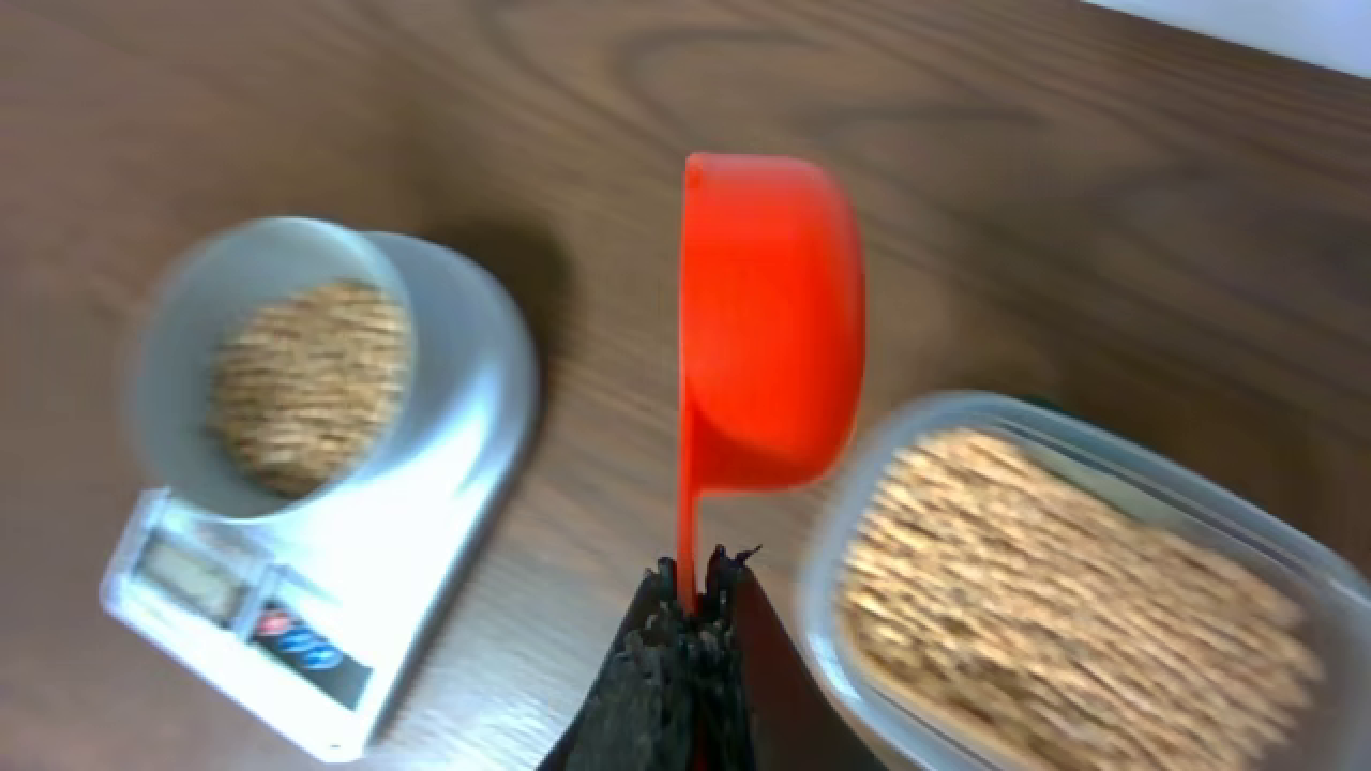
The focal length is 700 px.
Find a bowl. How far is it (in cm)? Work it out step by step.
Position in the image: (279, 255)
Endpoints: (249, 518), (295, 220)
Apparent size = sqrt((295 - 249)**2 + (518 - 220)**2) = 302 px
Physical size ~ 11.8 cm
Depth = focal length * physical size / apparent size = 700 * 11.8 / 302 = 27.4 cm
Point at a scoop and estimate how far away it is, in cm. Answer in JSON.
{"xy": [767, 375], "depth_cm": 10.0}
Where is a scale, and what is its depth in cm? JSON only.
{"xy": [288, 602], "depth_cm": 31.0}
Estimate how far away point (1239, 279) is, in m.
0.293
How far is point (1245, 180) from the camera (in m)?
0.301
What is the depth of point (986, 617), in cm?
23.4
